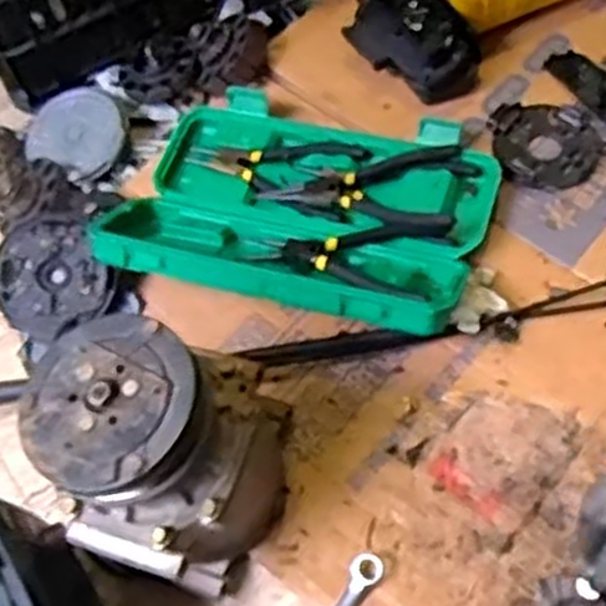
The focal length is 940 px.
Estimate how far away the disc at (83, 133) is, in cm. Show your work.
Opposite edges: (34, 114), (122, 152)
Actual span ≈ 8.7 cm
Span in the image = √((122 - 34)² + (152 - 114)²) = 96 px
Distance from the camera = focal length · actual span / span in the image = 940 · 8.7 / 96 = 85.2 cm
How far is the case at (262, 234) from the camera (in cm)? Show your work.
Opposite edges: (93, 223), (458, 307)
Actual span ≈ 30.3 cm
Span in the image = √((458 - 93)² + (307 - 223)²) = 375 px
Distance from the camera = focal length · actual span / span in the image = 940 · 30.3 / 375 = 76.0 cm
